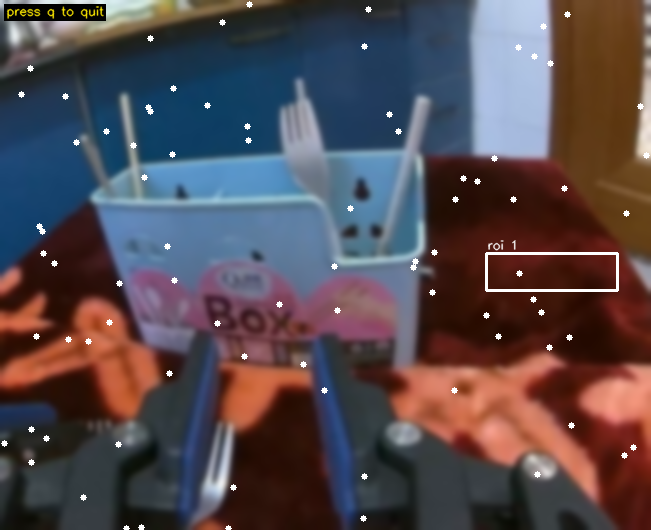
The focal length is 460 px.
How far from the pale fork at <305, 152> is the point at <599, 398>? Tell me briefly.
My estimate is 22.1 centimetres.
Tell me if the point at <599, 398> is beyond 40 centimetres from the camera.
no
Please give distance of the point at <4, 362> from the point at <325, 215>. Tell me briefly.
Straight line: 26.4 centimetres.
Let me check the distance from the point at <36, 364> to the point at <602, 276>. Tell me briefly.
That's roughly 41.3 centimetres.
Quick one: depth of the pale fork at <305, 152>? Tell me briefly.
Close to 26.0 centimetres.
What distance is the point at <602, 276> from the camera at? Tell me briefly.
Maybe 29.4 centimetres.
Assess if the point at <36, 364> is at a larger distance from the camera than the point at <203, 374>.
yes
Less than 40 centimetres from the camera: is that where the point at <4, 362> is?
yes
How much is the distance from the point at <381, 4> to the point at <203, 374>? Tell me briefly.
Looks like 114.1 centimetres.
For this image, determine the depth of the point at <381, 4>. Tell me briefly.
It's roughly 100.8 centimetres from the lens.
